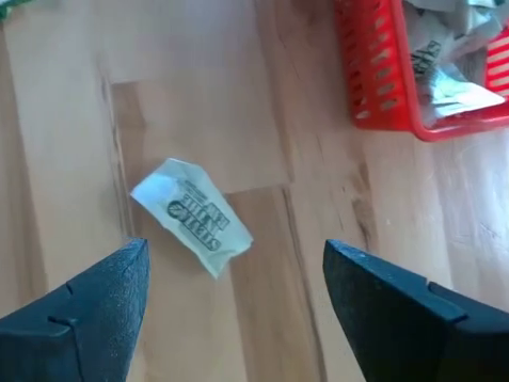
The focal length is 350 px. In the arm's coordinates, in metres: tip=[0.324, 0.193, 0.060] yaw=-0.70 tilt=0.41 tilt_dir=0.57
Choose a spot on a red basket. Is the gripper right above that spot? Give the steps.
Red basket: pixel (371, 30)
Spot straight below the gripper: (212, 236)
Gap right in the image ≈ 0.070 m
Gap up in the image ≈ 0.096 m
Image right, in the arm's axes = (cos(yaw), sin(yaw)) = (cos(-0.70), sin(-0.70)) = (0.765, -0.644)
Image up, in the arm's axes = (-sin(yaw), cos(yaw)) = (0.644, 0.765)
Move = gap right · image right + gap up · image up = 0.070 · (0.765, -0.644) + 0.096 · (0.644, 0.765) = (0.115, 0.028) m
Goal = tip + move = (0.324, 0.193) + (0.115, 0.028) = (0.439, 0.221) m
Length of the move = √(0.115² + 0.028²) = 0.118 m
Lined up (within 0.02 m)? 0.118 ≥ 0.02, so no
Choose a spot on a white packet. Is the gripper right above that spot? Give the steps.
White packet: pixel (177, 195)
Spot straight below the gripper: (212, 236)
Gap right in the image ≈ -0.018 m
Gap up in the image ≈ 0.019 m
Image right, in the arm's axes = (cos(yaw), sin(yaw)) = (cos(-0.70), sin(-0.70)) = (0.765, -0.644)
Image up, in the arm's axes = (-sin(yaw), cos(yaw)) = (0.644, 0.765)
Move = gap right · image right + gap up · image up = -0.018 · (0.765, -0.644) + 0.019 · (0.644, 0.765) = (-0.002, 0.026) m
Goal = tip + move = (0.324, 0.193) + (-0.002, 0.026) = (0.322, 0.219) m
Length of the move = √((-0.002)² + 0.026²) = 0.026 m
Lined up (within 0.02 m)? 0.026 ≥ 0.02, so no
